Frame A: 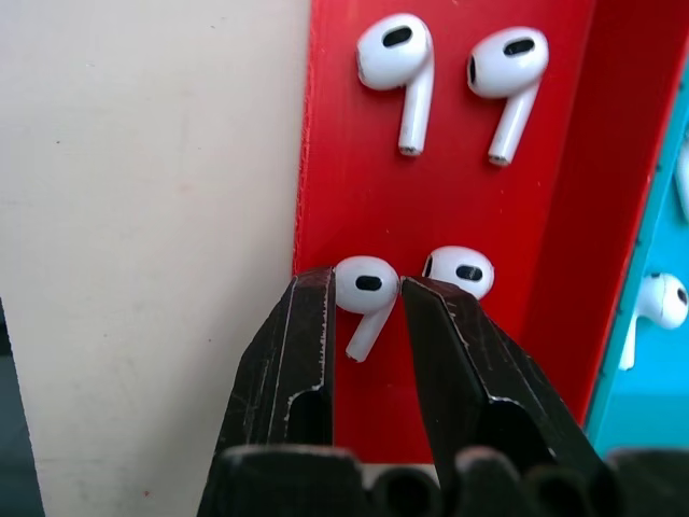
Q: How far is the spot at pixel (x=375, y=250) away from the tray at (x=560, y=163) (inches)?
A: 2.1
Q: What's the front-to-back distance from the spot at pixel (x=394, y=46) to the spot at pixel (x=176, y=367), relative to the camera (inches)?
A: 1.2
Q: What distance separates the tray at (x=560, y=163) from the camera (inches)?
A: 4.4
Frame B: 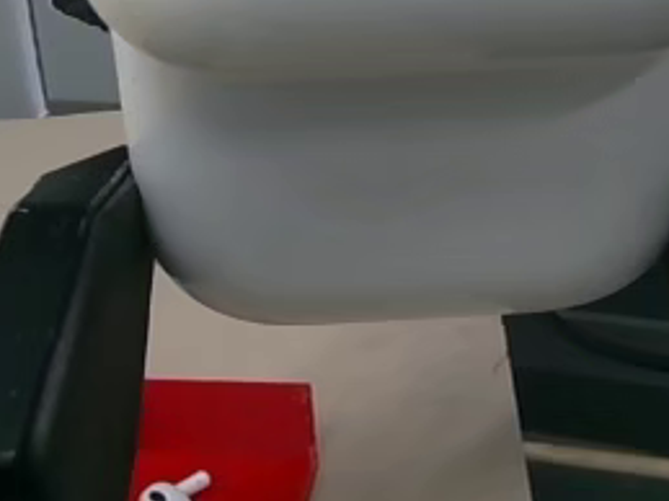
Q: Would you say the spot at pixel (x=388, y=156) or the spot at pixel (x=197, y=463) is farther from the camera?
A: spot at pixel (x=197, y=463)
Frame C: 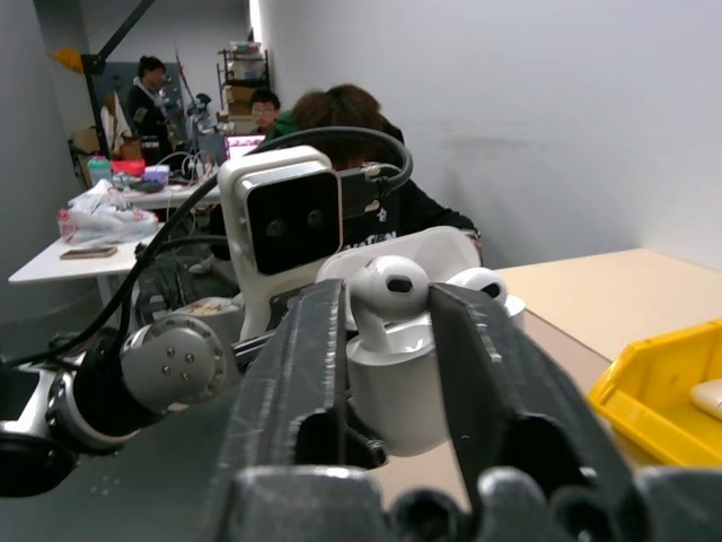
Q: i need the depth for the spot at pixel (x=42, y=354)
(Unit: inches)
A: 10.7
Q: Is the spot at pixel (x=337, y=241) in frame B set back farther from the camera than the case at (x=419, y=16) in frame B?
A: Yes
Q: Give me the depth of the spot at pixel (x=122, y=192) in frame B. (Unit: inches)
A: 3.5
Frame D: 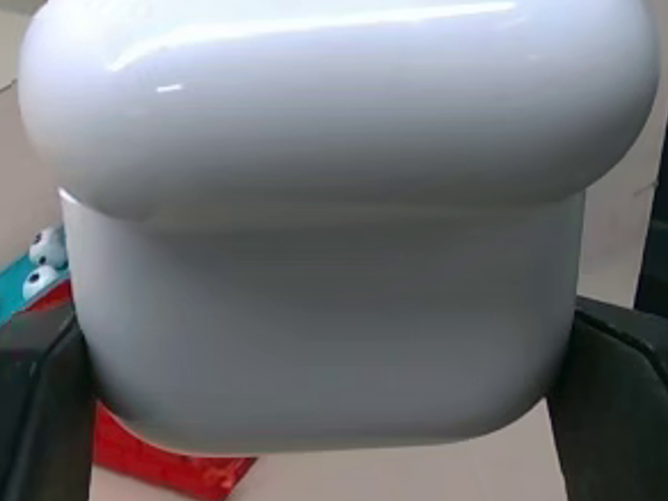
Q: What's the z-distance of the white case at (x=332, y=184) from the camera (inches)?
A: 2.8
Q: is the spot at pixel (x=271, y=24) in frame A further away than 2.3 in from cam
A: Yes
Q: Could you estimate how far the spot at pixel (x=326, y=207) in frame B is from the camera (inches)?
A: 3.5
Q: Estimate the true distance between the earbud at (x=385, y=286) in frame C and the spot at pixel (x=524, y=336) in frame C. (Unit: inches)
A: 1.4
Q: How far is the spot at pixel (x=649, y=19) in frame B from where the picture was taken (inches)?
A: 2.8
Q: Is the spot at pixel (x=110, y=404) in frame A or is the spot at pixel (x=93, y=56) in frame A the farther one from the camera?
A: spot at pixel (x=110, y=404) in frame A
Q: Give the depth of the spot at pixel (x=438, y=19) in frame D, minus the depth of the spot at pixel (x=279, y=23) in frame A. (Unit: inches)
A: -1.3
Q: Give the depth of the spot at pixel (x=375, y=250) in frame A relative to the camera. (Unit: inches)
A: 4.5
